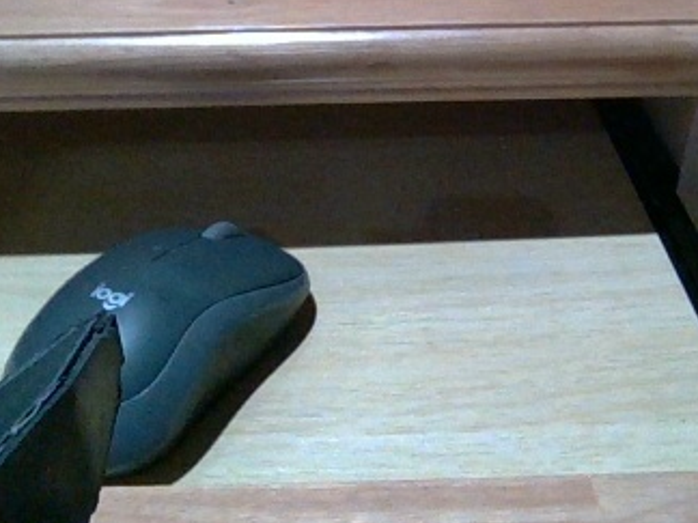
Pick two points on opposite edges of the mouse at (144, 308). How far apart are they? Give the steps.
Real size ≈ 4.9 cm
Edges: (95, 259), (220, 383)
Size in pixels = √((220 - 95)² + (383 - 259)²) = 176 px
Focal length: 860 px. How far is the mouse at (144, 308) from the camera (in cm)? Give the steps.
Distance = focal length · real size / size in pixels = 860 · 4.9 / 176 = 23.9 cm
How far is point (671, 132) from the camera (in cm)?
31.9
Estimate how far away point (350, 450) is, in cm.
22.4
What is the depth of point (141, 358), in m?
0.210
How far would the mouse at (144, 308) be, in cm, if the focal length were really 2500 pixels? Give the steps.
Distance = focal length · real size / size in pixels = 2500 · 4.9 / 176 = 69.6 cm
